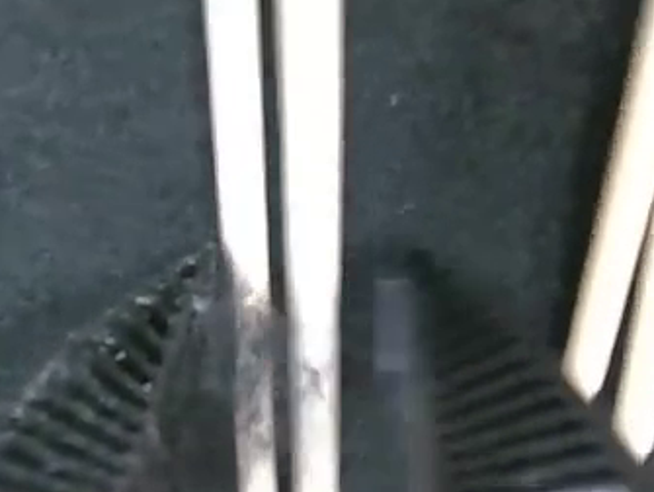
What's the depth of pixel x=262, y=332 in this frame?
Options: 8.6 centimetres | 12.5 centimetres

12.5 centimetres

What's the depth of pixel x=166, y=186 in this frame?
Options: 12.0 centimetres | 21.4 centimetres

12.0 centimetres

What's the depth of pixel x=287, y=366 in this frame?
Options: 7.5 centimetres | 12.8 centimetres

12.8 centimetres

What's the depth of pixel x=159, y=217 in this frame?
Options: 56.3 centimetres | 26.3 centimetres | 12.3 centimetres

12.3 centimetres

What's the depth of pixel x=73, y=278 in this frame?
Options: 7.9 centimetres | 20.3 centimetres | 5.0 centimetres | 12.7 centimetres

12.7 centimetres

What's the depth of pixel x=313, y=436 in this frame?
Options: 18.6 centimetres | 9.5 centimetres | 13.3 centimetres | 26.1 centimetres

13.3 centimetres

